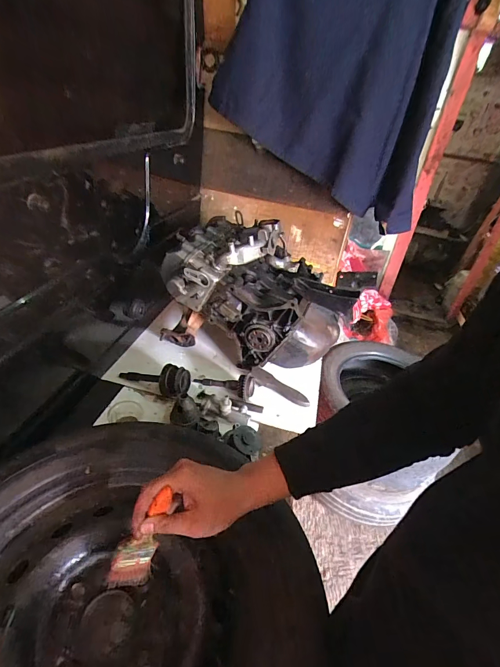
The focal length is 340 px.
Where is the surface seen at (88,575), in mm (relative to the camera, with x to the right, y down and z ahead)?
(-218, 327, 461)

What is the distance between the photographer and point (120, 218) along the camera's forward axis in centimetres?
96.8

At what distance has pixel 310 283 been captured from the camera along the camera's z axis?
92.9 centimetres

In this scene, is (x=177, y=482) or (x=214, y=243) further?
(x=214, y=243)

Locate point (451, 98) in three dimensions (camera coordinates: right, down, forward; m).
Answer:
(1.017, -1.184, 1.719)

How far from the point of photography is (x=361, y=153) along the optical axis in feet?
3.117

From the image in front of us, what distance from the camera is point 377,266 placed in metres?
2.486

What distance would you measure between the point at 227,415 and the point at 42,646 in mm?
483

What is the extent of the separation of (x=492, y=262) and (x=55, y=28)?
236.6 centimetres

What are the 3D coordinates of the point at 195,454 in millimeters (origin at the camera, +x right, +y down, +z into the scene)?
(-86, 191, 538)

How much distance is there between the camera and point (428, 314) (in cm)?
245.9

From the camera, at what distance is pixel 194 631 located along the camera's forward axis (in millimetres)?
406

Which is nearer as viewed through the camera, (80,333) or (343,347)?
(80,333)

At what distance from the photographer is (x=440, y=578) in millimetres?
351

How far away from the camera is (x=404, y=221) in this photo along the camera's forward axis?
976mm

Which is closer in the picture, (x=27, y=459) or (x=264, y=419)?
(x=27, y=459)

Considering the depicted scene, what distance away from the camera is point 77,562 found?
0.458 m

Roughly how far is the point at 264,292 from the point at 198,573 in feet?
2.108

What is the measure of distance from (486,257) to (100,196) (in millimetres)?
2207

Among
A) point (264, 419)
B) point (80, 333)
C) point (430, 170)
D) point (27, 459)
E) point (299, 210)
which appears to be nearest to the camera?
point (27, 459)

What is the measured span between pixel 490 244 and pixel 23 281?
7.964 ft

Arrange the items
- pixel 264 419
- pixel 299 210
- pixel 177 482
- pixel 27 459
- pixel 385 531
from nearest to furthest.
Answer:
pixel 177 482
pixel 27 459
pixel 264 419
pixel 299 210
pixel 385 531

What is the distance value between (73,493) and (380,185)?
109.1 centimetres
